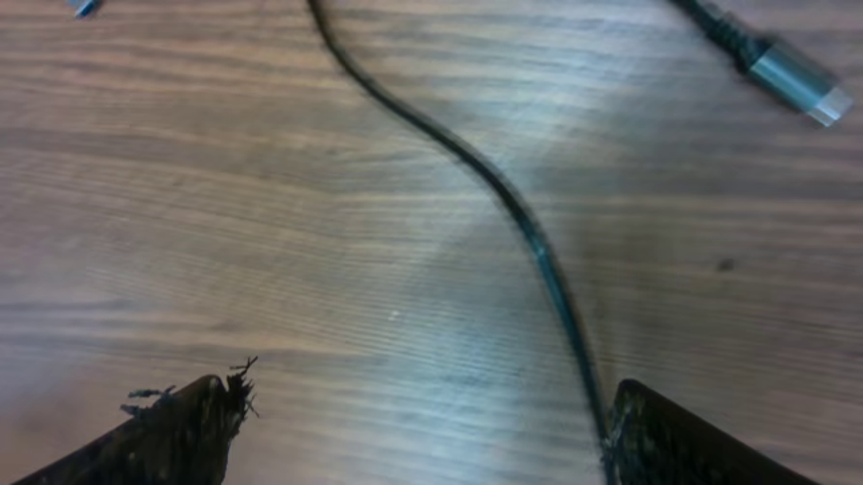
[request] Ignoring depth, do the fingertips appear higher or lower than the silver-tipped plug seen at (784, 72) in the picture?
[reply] Lower.
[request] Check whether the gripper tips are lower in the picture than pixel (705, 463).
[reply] No.
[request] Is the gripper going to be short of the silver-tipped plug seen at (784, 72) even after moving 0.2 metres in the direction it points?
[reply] No.
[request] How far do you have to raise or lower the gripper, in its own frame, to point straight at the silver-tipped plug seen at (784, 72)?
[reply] Up 6.4 centimetres.
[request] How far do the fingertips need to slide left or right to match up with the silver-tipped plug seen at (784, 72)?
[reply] Right 10.2 centimetres.
